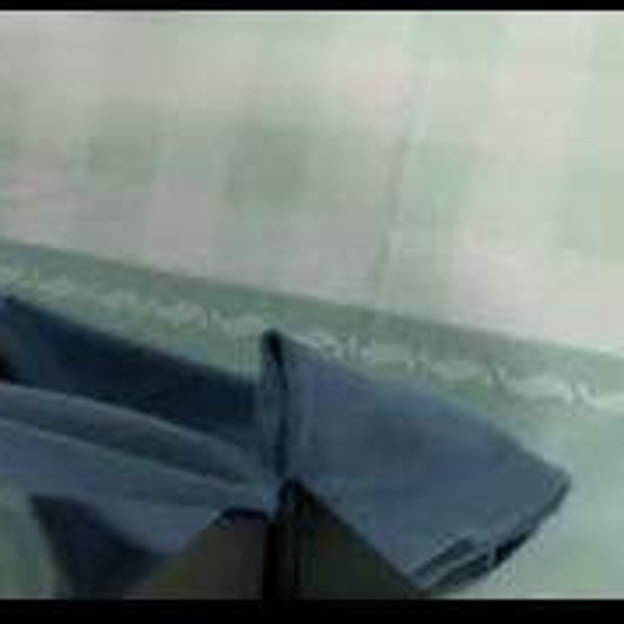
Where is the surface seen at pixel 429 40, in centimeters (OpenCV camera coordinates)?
(5.6, -13.0, 39.4)

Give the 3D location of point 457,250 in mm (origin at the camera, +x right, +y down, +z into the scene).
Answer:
(68, -29, 384)

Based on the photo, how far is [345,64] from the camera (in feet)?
1.322

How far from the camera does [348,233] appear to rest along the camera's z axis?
1.300ft

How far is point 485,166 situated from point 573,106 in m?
0.045

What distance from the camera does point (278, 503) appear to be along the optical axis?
178mm

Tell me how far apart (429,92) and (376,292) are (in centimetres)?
9.8

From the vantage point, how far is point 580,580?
0.359 metres

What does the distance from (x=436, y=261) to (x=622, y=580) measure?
0.164 meters

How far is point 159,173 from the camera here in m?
0.422

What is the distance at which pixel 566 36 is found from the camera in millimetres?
379

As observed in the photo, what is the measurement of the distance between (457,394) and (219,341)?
0.399ft

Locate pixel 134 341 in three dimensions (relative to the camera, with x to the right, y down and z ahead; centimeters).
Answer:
(-9.1, 1.5, 41.0)

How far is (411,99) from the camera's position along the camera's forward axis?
1.294 ft

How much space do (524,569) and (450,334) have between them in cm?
11.2

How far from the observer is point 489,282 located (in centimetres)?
37.9

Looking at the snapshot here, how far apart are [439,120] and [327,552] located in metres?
0.283

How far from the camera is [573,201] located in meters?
0.374
